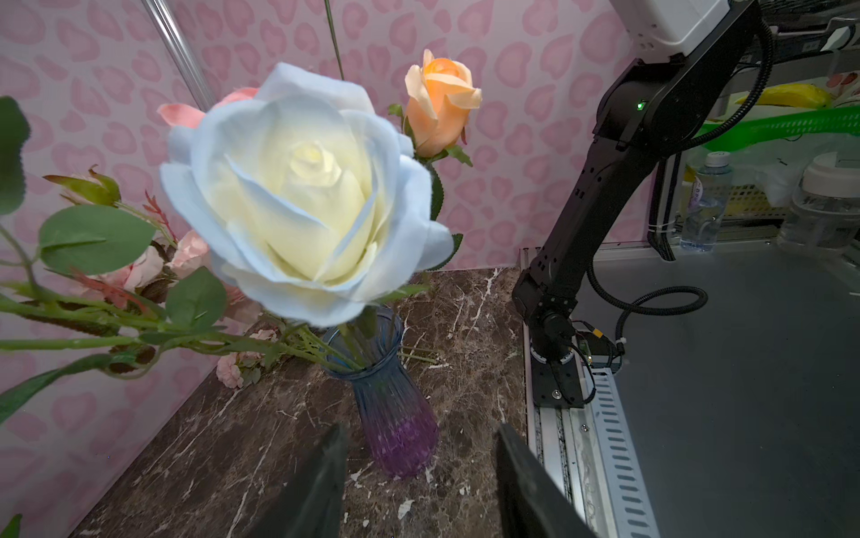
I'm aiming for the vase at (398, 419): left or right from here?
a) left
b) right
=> a
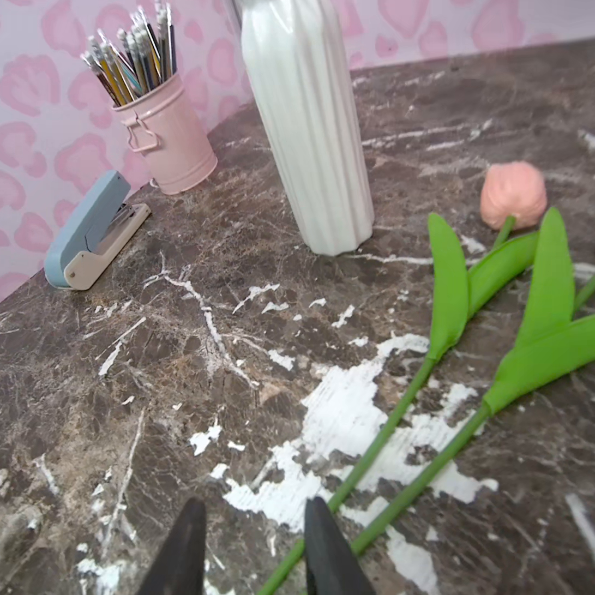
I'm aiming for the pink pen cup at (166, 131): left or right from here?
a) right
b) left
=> b
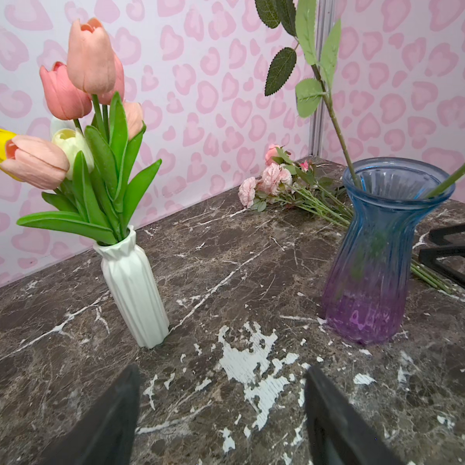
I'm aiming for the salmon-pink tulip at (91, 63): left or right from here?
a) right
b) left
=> b
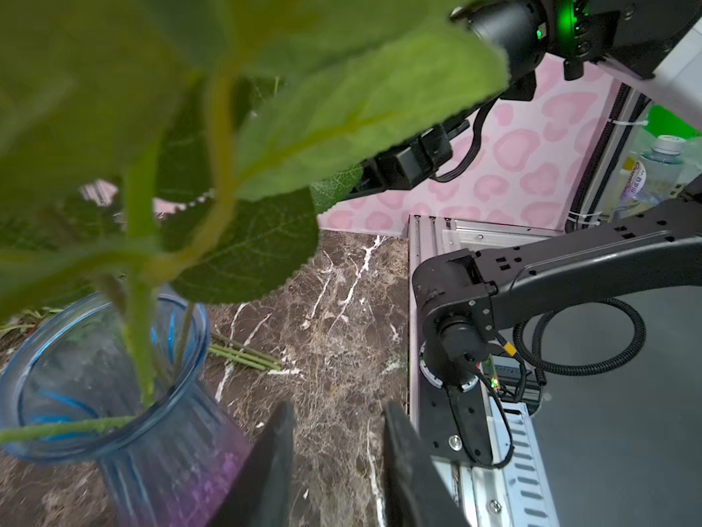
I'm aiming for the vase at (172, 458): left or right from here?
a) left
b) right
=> a
